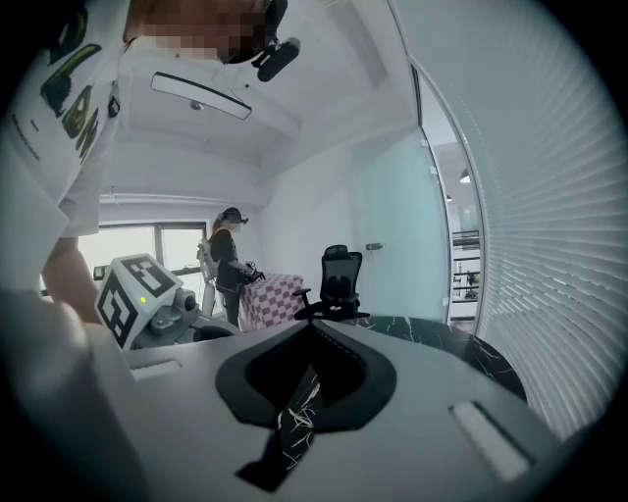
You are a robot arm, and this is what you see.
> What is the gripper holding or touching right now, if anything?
Nothing that I can see
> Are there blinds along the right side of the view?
Yes, white slatted blinds run down the right side.
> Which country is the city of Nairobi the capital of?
Kenya
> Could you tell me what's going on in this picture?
A fisheye view of a bright white office shows a person in a dark cap standing by a checkered cloth, an empty black office chair, and another person close to the camera on the left beside a device with black-and-white square markers.
> Give me the direct distance from the person at (227, 260) to the point at (184, 226).
~1.88 metres.
